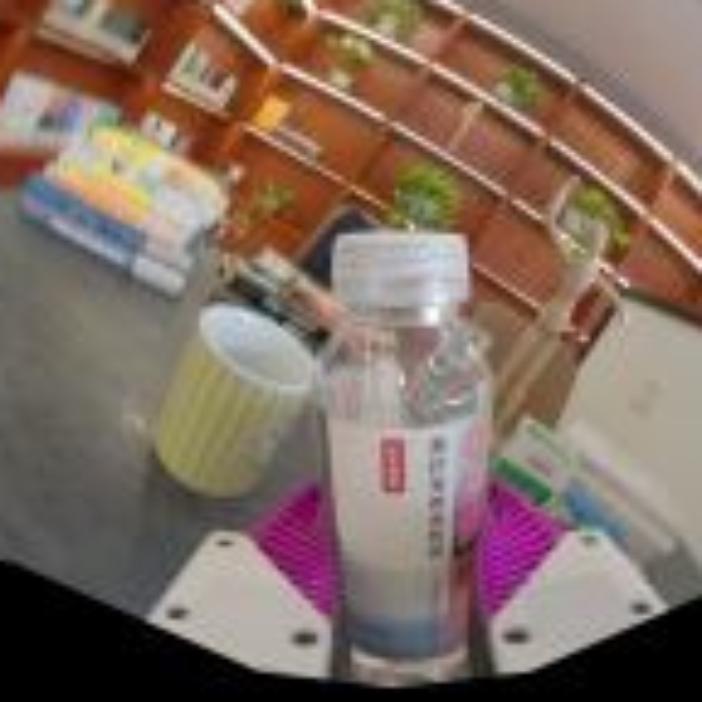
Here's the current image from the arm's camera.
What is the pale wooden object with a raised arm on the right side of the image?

It is a wooden mannequin figure.

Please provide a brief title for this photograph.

Gripper Holding a Plastic Bottle

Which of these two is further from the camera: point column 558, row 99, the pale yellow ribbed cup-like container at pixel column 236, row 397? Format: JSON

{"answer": "point column 558, row 99"}

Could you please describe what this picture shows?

A gripper with magenta fingers holds a clear bottle above a dark table bearing a cup, books and a wooden figure, with shelves of plants and books in the background.

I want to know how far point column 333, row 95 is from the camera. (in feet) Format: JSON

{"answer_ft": 7.2}

